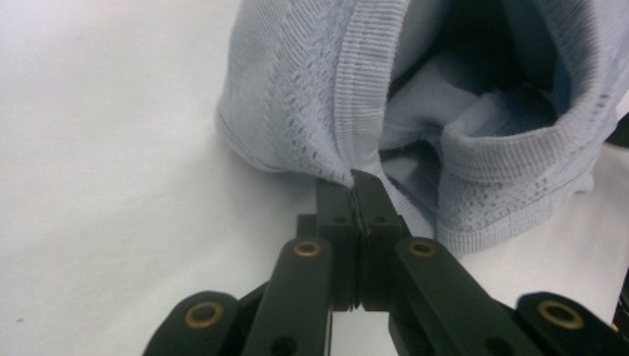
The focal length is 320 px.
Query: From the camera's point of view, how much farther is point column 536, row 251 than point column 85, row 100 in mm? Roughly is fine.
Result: Just about 80 millimetres.
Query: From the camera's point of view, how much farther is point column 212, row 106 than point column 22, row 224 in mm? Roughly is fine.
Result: Just about 45 millimetres.
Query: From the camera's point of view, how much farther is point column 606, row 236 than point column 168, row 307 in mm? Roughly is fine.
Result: Just about 134 millimetres.
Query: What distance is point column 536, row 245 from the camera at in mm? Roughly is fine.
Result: About 215 millimetres.
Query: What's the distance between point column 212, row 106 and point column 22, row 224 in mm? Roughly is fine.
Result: Looks like 85 millimetres.
